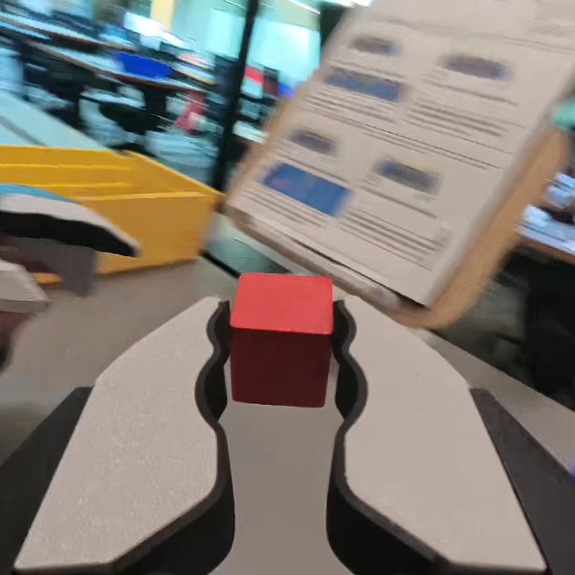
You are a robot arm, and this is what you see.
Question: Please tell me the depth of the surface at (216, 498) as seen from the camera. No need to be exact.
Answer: 0.07 metres

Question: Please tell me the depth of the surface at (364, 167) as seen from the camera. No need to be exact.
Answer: 0.55 metres

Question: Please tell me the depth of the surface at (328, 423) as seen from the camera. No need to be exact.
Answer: 0.43 metres

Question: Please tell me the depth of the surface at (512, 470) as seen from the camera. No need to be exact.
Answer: 0.07 metres

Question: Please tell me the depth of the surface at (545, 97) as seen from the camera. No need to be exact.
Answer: 0.48 metres

